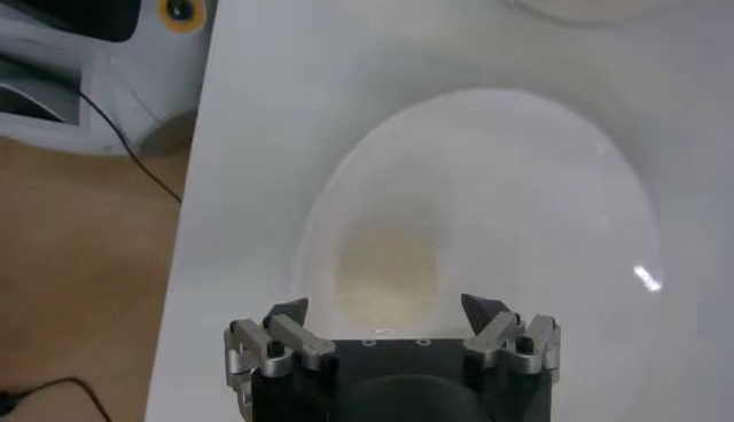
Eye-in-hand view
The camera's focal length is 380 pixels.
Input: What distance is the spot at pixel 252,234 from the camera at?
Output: 0.297m.
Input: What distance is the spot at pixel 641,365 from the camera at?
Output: 0.353m.
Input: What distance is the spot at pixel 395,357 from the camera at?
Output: 0.156m.
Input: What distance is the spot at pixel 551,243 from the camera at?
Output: 0.337m.
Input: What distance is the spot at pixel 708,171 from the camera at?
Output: 0.371m.
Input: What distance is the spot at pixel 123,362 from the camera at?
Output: 1.025m.
